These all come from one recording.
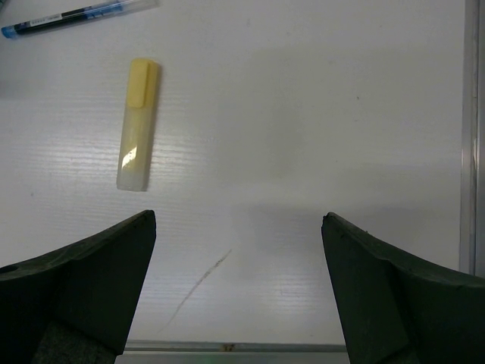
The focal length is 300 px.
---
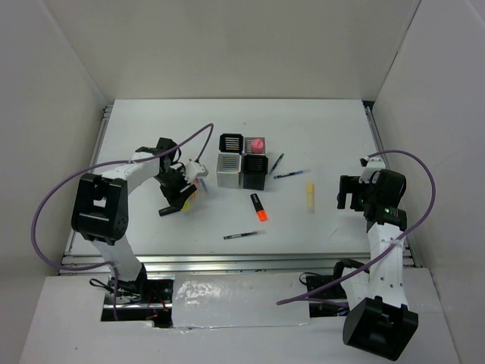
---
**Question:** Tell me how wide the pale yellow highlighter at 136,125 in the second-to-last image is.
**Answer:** ~27 millimetres

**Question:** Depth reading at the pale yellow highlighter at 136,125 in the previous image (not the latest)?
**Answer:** ~261 millimetres

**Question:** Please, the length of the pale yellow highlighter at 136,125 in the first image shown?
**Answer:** ~118 millimetres

